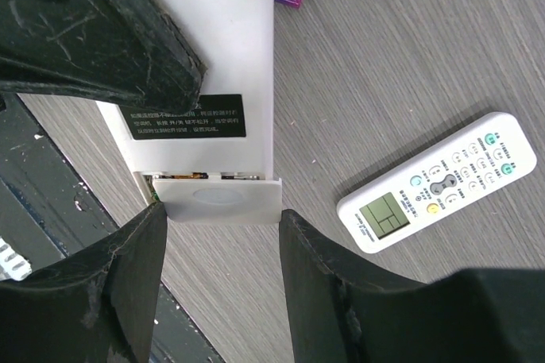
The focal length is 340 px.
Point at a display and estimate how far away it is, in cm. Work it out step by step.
Pixel: (385, 218)
Edge pixels: (369, 224), (399, 207)
Apparent size = sqrt((399 - 369)**2 + (224 - 207)**2) = 34 px
Physical size ~ 2.5 cm
Depth = focal length * physical size / apparent size = 340 * 2.5 / 34 = 25.0 cm
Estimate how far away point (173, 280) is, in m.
0.31
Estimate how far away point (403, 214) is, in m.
0.25
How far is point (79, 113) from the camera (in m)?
0.28
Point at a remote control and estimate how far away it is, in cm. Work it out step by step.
Pixel: (484, 156)
Edge pixels: (420, 154), (451, 212)
Apparent size = sqrt((451 - 420)**2 + (212 - 154)**2) = 66 px
Physical size ~ 4.9 cm
Depth = focal length * physical size / apparent size = 340 * 4.9 / 66 = 25.2 cm
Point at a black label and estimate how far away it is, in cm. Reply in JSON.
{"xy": [214, 121], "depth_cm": 10.1}
